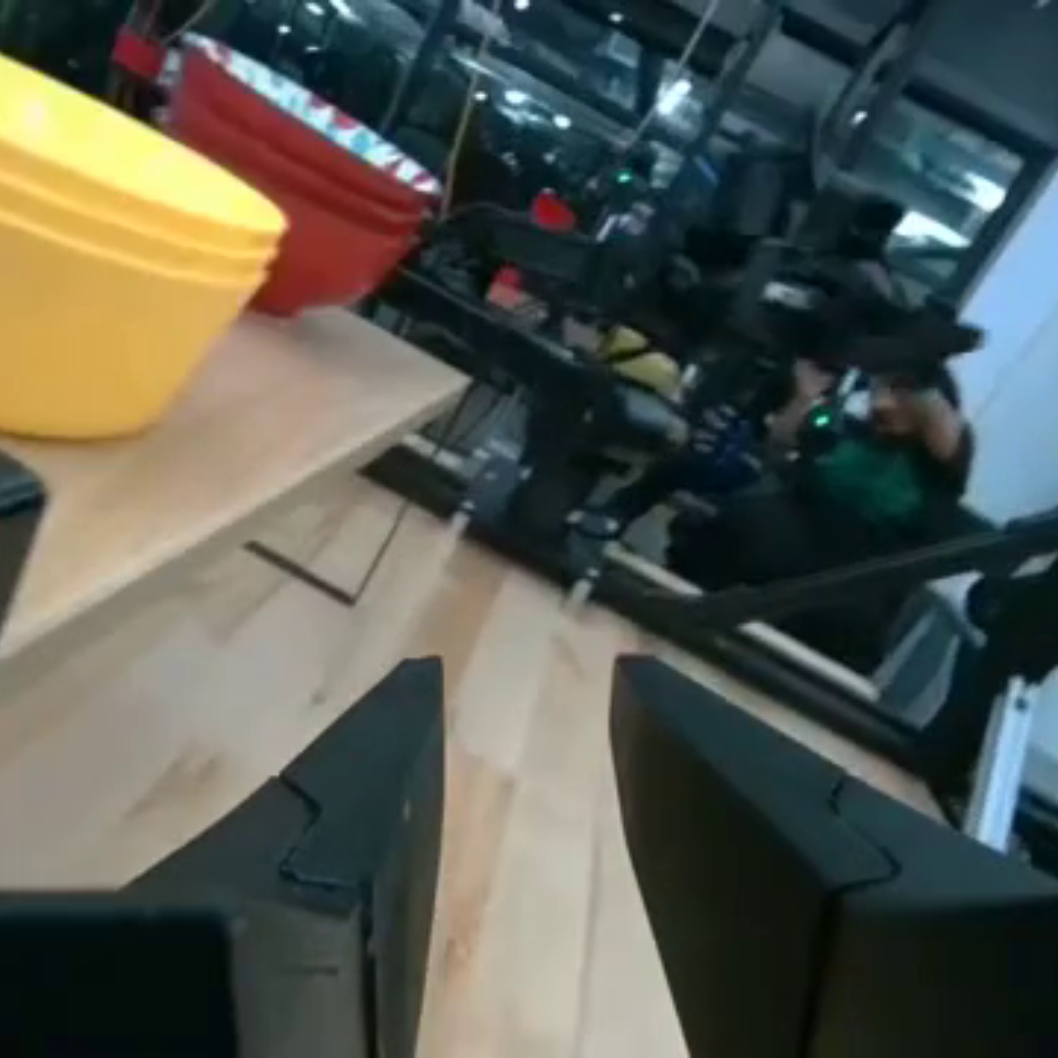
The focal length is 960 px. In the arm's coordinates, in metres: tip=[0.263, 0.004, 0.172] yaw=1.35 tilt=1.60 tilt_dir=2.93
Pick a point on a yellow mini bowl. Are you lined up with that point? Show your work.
Yellow mini bowl: pixel (42, 336)
Going straight down, the gripper lands: below the picture
Offset right in the picture ~ -0.092 m
Offset up in the picture ~ 0.081 m
Picture right, in the arm's axes = (cos(yaw), sin(yaw)) = (cos(1.35), sin(1.35)) = (0.219, 0.976)
Picture up, in the arm's axes = (-sin(yaw), cos(yaw)) = (-0.976, 0.219)
Move = offset right * picture right + offset up * picture up = -0.092 * (0.219, 0.976) + 0.081 * (-0.976, 0.219) = (-0.099, -0.072) m
Target = tip + move = (0.263, 0.004) + (-0.099, -0.072) = (0.164, -0.068) m
Distance to move = sqrt((-0.099)**2 + (-0.072)**2) = 0.122 m
Lined up (within 0.02 m)? 0.122 >= 0.02, so no
